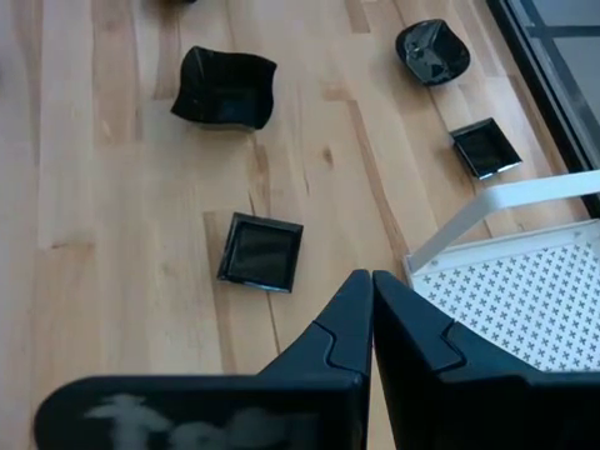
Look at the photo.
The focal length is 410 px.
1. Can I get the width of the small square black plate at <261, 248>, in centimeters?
6.1 centimeters
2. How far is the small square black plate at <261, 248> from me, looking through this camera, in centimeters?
35.4 centimeters
